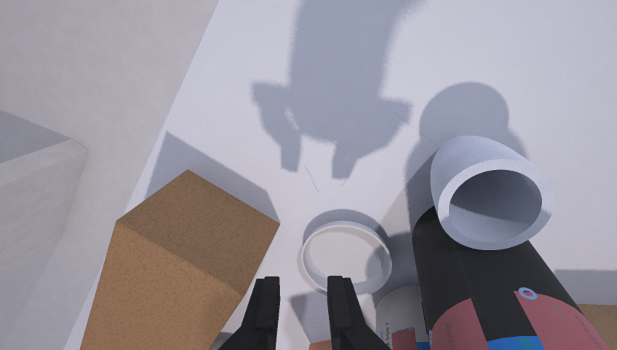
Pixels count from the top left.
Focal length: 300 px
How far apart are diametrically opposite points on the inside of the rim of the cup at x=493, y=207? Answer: 1.5 in
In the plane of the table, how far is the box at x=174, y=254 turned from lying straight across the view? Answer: 61 deg
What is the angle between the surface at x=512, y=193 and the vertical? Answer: 5 deg
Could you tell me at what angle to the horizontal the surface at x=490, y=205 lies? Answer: 84 deg
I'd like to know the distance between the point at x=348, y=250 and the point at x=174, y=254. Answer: 4.7 in
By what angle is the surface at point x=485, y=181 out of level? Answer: 75 deg
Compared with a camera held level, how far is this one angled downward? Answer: 63 deg
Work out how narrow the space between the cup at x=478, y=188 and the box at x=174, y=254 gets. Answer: 4.3 in
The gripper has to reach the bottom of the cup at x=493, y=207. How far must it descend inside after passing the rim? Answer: 2.1 in
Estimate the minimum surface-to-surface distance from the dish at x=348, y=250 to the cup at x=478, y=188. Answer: 2.0 in
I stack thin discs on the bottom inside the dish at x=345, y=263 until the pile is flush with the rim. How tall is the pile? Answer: 0.4 in
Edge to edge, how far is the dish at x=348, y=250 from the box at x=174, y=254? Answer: 0.9 in
